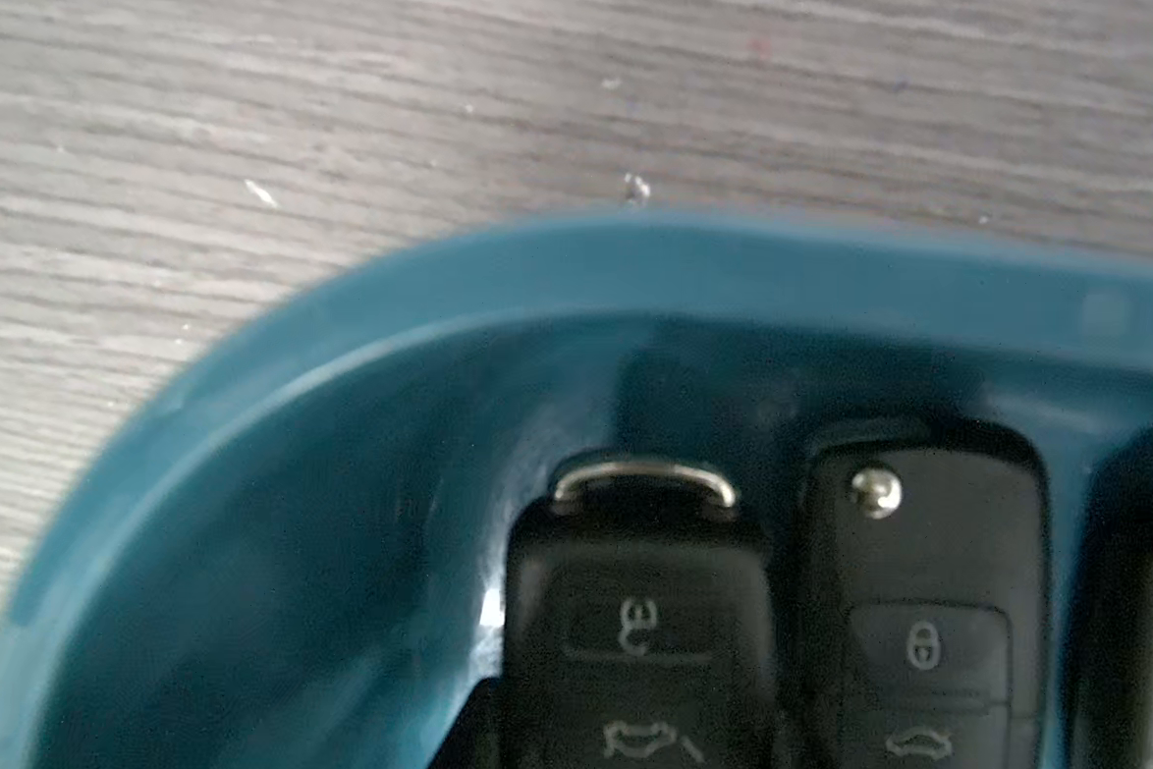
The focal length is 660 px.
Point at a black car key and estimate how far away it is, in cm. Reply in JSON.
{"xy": [636, 627], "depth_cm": 7.5}
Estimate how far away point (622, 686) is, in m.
0.075
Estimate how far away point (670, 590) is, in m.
0.076
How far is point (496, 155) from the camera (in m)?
0.103
